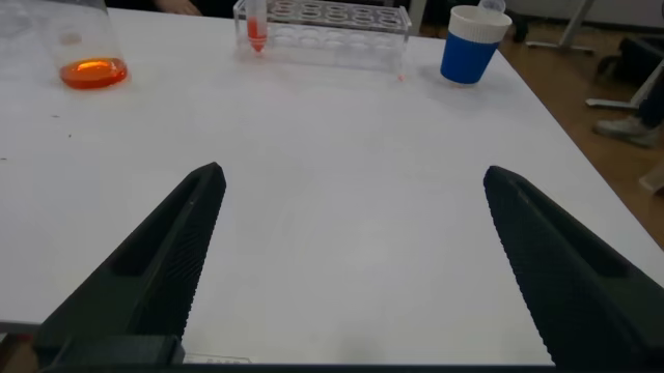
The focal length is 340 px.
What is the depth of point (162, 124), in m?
0.368
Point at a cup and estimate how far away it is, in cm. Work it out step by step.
Pixel: (478, 30)
Opposite edges: (446, 41), (495, 50)
Size in the image = √((495 - 446)² + (50 - 41)²) = 50 px
Physical size ≈ 6.4 cm
Distance from the camera = focal length × physical size / size in the image = 340 × 6.4 / 50 = 43.5 cm
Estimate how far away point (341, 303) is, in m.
0.236
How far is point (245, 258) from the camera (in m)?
0.256
